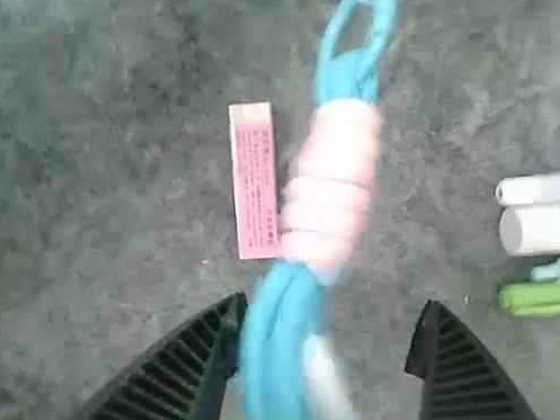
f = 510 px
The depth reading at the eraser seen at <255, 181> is 7.6 in.
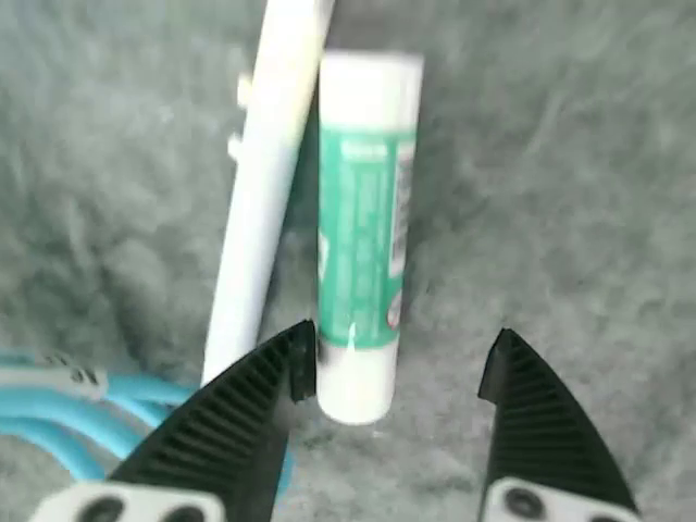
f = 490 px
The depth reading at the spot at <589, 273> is 4.9 in.
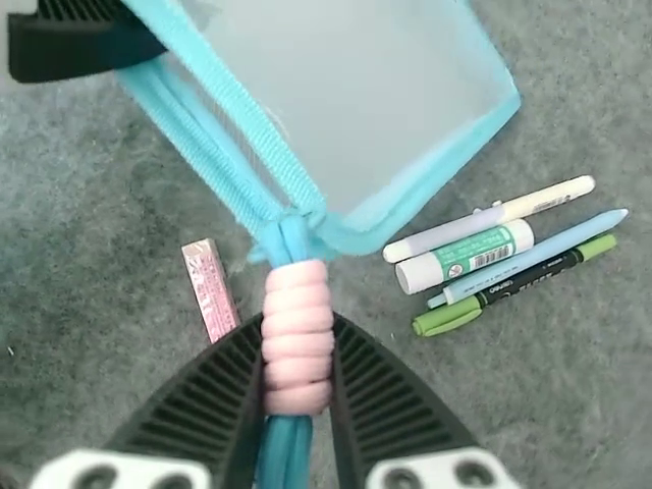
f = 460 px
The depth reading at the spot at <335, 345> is 4.5 in.
